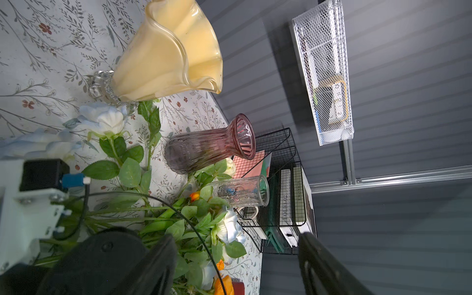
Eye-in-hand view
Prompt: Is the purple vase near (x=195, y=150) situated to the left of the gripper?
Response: Yes.

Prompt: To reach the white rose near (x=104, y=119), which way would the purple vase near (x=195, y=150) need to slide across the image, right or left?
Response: Left.

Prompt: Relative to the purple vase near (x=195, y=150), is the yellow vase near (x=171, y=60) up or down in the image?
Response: Up.

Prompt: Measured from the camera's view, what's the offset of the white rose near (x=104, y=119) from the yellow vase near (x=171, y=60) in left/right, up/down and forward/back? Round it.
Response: Left by 5 inches, down by 2 inches and forward by 2 inches.

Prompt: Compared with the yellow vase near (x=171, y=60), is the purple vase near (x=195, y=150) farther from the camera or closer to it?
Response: Farther.

